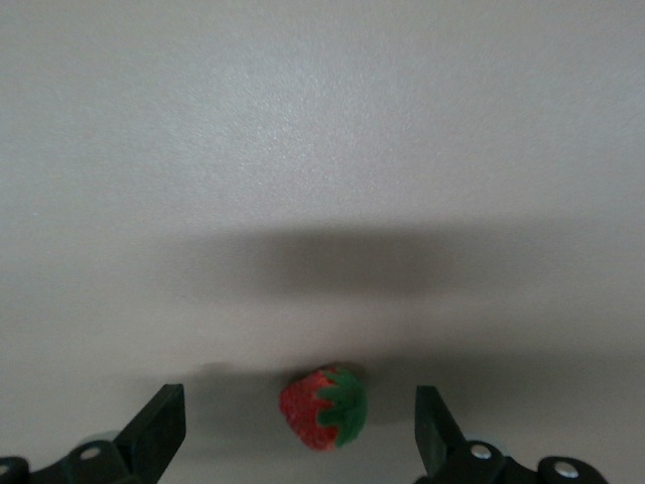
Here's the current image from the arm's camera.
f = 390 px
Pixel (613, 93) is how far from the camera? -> 15cm.
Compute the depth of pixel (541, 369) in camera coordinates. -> 16cm.
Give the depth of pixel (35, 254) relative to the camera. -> 16cm.
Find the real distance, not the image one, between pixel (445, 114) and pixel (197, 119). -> 10cm.
